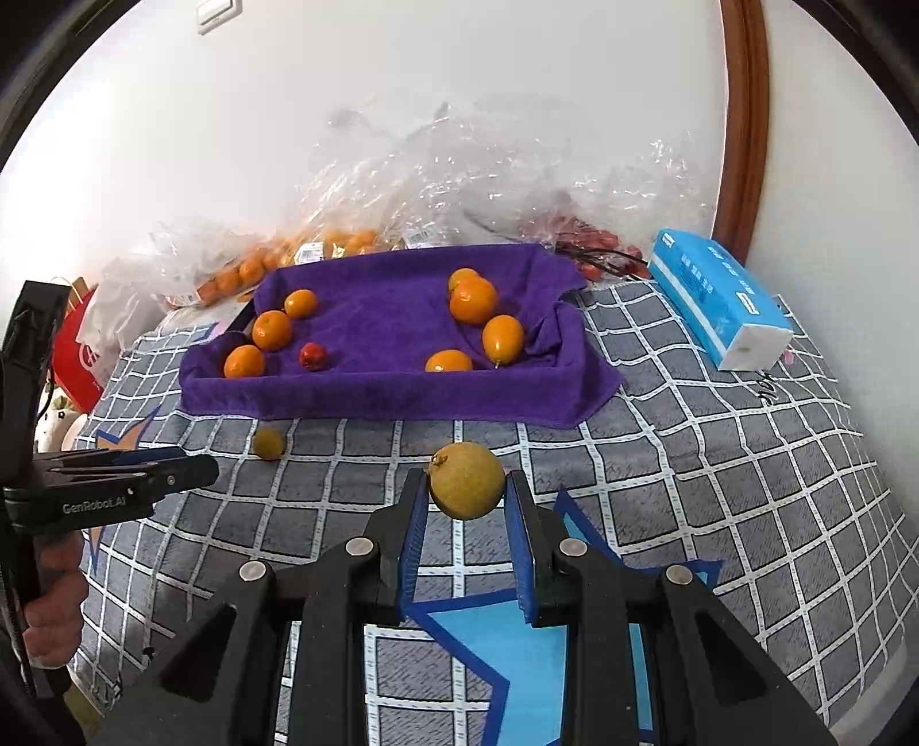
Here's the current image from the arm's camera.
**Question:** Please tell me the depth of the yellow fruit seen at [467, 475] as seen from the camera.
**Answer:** The yellow fruit seen at [467, 475] sits about 0.105 metres away.

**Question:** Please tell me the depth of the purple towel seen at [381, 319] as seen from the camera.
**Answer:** The purple towel seen at [381, 319] sits about 0.331 metres away.

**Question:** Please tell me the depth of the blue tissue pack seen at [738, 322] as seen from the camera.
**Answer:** The blue tissue pack seen at [738, 322] sits about 0.210 metres away.

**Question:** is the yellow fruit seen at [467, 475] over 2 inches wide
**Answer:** no

